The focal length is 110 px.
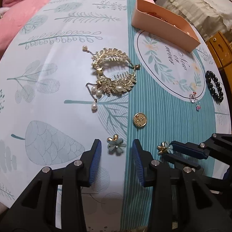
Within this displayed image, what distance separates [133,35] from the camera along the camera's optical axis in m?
0.18

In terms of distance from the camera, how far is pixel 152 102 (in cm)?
15.7

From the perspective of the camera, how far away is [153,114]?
0.15 meters

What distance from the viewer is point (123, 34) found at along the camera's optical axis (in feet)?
0.57

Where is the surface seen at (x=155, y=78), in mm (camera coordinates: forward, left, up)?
(167, -65, 62)

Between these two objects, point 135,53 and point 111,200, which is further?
point 135,53

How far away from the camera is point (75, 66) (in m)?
0.14

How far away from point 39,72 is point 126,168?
191 mm

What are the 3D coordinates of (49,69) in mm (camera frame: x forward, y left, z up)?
(135, 103, 70)

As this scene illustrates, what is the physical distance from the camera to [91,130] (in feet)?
0.44

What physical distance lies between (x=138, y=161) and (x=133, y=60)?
0.15 metres

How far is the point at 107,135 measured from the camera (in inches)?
5.35

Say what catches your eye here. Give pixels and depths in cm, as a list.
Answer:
- blue flower earring (116, 145): 13.5 cm

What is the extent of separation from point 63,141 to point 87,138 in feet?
0.10

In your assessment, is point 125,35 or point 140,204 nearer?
point 140,204

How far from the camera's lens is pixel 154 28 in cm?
17.8

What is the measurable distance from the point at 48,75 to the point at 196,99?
27.3cm

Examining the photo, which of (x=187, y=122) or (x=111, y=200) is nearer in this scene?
(x=111, y=200)
